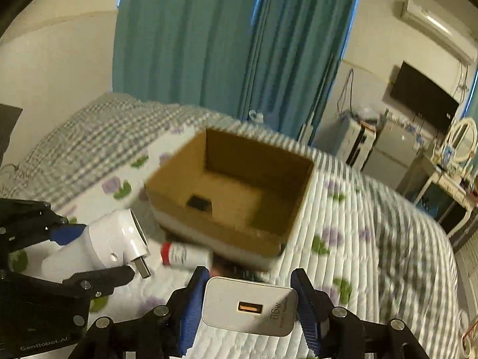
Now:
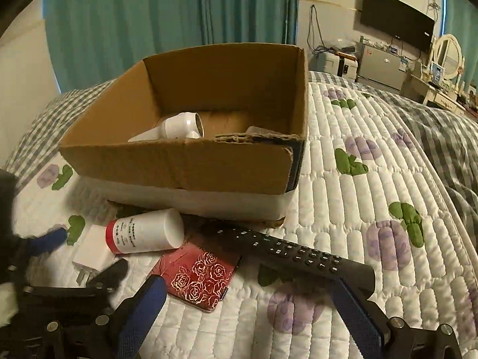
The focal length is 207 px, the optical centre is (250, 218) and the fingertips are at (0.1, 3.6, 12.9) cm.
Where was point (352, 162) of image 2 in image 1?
[322, 246]
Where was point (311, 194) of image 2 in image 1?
[290, 260]
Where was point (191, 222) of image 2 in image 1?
[218, 259]
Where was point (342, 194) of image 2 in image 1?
[308, 265]
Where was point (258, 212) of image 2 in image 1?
[258, 264]
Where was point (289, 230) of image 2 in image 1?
[272, 277]
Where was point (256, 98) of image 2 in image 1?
[274, 180]
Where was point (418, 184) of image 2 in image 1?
[360, 268]
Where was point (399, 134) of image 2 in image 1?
[364, 230]
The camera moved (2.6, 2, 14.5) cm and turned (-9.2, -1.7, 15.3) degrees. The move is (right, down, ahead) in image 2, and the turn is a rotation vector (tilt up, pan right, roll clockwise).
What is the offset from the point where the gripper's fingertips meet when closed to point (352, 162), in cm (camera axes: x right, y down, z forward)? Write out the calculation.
Same point in image 1: (322, 246)
Lens distortion: too large to triangulate
Depth ≈ 20.6 cm
Right of the camera ≈ 11.5 cm
Down from the camera ≈ -6.3 cm
From the fingertips = (right, down, depth) − fingertips = (11.5, -6.3, 20.6) − (0.1, 3.6, 12.9) = (11.4, -9.9, 7.7) cm
Between the fingers? no
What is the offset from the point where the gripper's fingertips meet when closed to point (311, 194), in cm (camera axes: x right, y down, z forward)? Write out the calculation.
Same point in image 1: (290, 260)
Lens distortion: too large to triangulate
Depth ≈ 20.7 cm
Right of the camera ≈ 6.4 cm
Down from the camera ≈ -2.5 cm
From the fingertips = (right, down, depth) − fingertips = (6.4, -2.5, 20.7) − (0.1, 3.6, 12.9) = (6.3, -6.1, 7.8) cm
Between the fingers? no
